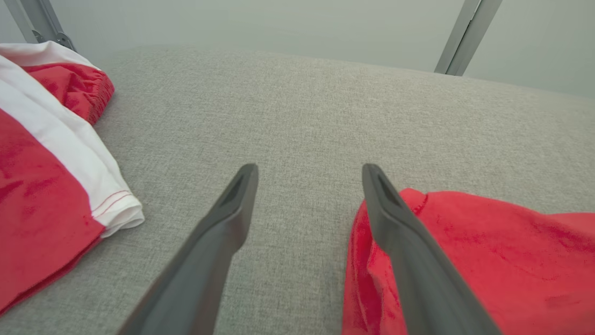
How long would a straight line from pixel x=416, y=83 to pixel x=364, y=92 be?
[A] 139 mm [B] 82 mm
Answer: [B] 82 mm
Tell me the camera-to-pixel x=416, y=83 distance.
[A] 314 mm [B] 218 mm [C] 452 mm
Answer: [A] 314 mm
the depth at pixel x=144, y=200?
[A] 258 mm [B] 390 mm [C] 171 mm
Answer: [C] 171 mm
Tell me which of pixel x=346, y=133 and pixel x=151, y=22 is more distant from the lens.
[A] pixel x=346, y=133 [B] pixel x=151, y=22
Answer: [B] pixel x=151, y=22
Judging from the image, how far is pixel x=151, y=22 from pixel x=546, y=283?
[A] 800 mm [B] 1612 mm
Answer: [A] 800 mm
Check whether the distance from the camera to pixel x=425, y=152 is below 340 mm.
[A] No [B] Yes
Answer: [B] Yes
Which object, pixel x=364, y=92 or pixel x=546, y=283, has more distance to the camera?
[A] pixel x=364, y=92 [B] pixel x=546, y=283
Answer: [A] pixel x=364, y=92
